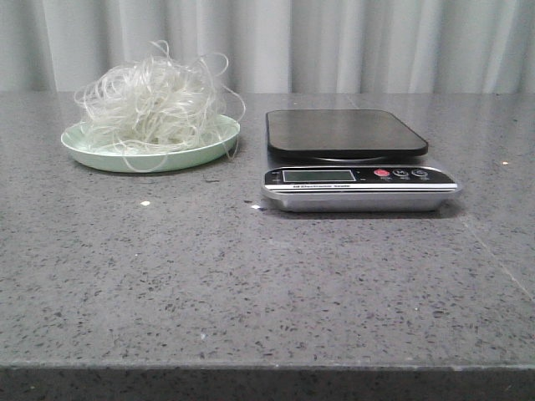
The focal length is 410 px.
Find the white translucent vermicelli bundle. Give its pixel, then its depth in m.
(135, 109), 0.411 m
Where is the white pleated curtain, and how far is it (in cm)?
(48, 47), 82.2 cm
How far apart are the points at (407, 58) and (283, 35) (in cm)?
24.7
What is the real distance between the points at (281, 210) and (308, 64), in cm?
59.5
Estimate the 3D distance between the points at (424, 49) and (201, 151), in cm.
53.6
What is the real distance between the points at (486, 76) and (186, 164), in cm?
63.8
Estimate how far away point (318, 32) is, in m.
0.798
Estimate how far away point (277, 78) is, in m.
0.754
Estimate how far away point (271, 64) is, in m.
0.749
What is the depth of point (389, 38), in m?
0.795
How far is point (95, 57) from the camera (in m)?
0.767
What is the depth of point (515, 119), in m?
0.846
